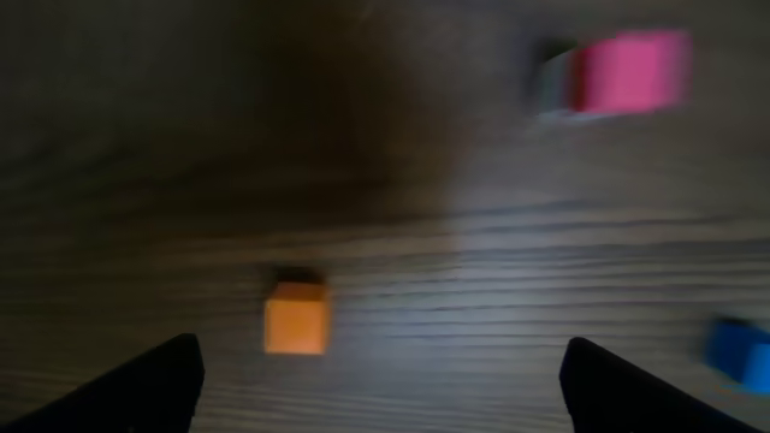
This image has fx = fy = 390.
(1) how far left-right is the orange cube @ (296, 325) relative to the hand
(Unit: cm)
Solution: 3.8 to the left
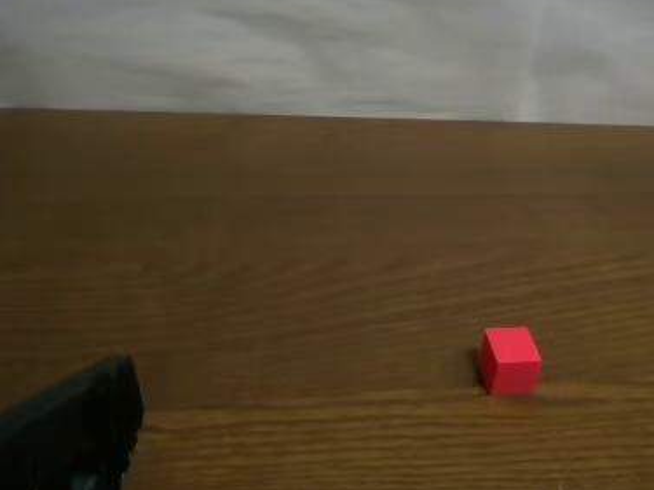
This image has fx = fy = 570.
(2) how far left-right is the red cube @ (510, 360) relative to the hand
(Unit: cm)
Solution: 4.7 to the right
